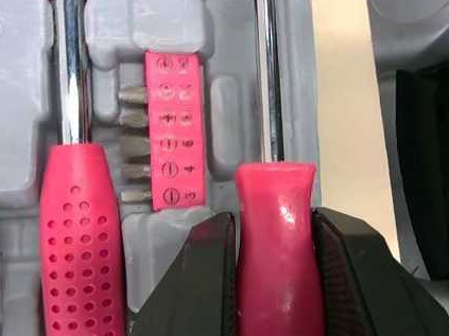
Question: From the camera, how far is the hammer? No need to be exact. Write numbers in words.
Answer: eleven centimetres

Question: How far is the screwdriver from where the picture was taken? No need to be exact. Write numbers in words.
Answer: eight centimetres

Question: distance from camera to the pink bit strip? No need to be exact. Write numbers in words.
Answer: twelve centimetres

